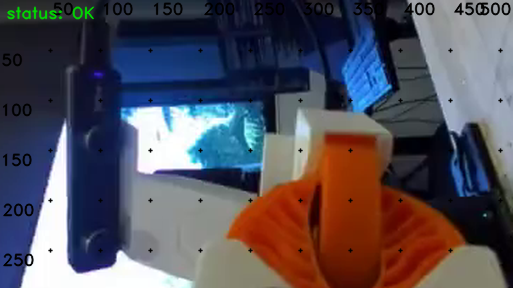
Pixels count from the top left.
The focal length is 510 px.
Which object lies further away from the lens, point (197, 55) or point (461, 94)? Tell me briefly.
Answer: Point (197, 55), by depth.
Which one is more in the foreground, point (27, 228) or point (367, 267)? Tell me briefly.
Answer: Should be point (367, 267).
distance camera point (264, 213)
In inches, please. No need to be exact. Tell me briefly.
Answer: About 6 inches.
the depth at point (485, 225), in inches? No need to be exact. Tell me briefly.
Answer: It's about 14 inches away.
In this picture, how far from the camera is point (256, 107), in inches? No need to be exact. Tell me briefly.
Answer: It's about 92 inches away.
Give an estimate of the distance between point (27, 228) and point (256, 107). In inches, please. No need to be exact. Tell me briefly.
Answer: Close to 40 inches.
